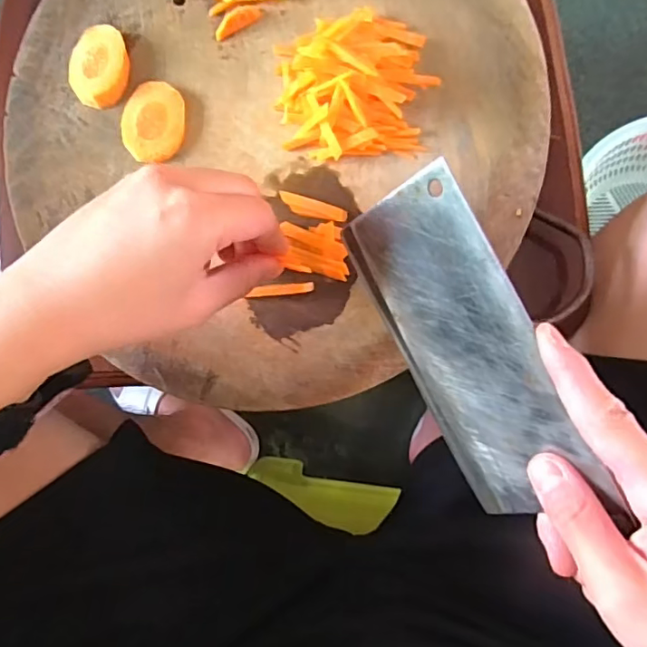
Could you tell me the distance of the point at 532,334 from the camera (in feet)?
0.812

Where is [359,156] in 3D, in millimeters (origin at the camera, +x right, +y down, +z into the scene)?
(21, -102, 336)

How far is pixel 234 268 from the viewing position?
291 mm

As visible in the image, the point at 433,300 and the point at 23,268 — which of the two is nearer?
the point at 23,268

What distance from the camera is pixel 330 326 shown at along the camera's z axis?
334 millimetres

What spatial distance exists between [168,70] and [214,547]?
376 millimetres

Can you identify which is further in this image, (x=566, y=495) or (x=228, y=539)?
(x=228, y=539)

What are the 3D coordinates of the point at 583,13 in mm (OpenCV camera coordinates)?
(380, -454, 832)

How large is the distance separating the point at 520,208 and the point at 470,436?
138mm

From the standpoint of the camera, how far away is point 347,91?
313 millimetres

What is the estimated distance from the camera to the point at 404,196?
0.268 metres

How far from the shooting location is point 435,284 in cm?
27.4

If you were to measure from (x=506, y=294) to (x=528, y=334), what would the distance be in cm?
2.1

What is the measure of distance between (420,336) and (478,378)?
0.126 feet

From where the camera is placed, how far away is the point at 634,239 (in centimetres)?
34.9

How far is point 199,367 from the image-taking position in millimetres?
340

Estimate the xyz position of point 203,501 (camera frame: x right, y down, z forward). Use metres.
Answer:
(-0.107, 0.159, 0.458)

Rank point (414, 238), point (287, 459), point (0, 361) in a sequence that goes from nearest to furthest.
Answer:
point (0, 361), point (414, 238), point (287, 459)

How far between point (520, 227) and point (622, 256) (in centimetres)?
8.0

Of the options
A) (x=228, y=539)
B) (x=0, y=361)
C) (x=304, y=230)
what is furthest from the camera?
(x=228, y=539)

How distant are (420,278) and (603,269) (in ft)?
0.526

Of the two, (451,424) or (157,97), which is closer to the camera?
(451,424)

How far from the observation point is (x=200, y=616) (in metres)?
0.431
